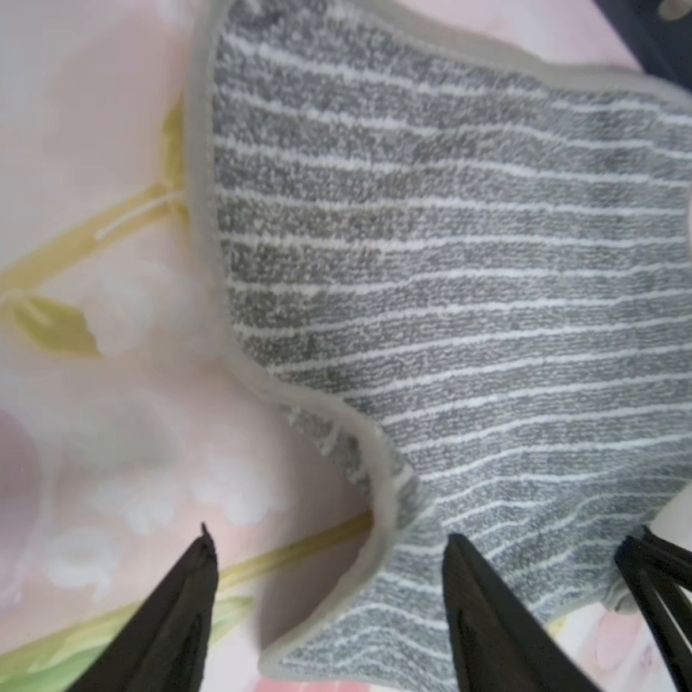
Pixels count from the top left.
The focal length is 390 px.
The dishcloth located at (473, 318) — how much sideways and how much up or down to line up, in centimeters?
5.2 cm right and 3.0 cm up
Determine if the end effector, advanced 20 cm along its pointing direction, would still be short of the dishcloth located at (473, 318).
no
